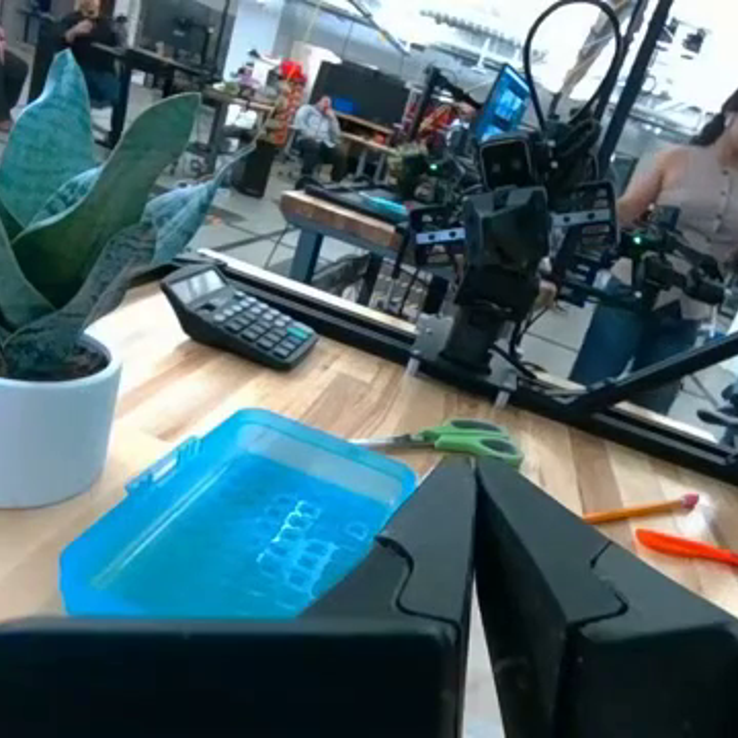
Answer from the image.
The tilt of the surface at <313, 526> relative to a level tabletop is 1°.
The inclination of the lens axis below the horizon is 20°.
